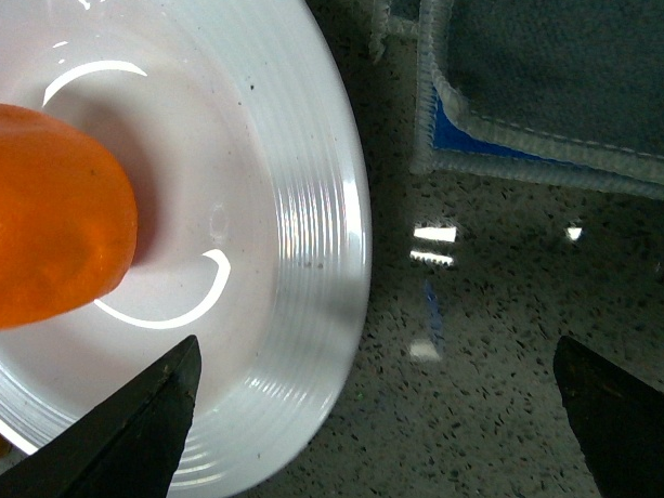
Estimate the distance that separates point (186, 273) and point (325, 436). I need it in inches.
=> approx. 3.2 inches
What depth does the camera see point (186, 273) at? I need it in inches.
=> approx. 6.3 inches
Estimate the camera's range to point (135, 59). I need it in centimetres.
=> approx. 14.8 centimetres
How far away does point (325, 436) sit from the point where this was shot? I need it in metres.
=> approx. 0.165 metres
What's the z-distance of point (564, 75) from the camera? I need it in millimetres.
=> approx. 102 millimetres
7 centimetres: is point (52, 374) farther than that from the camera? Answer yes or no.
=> yes
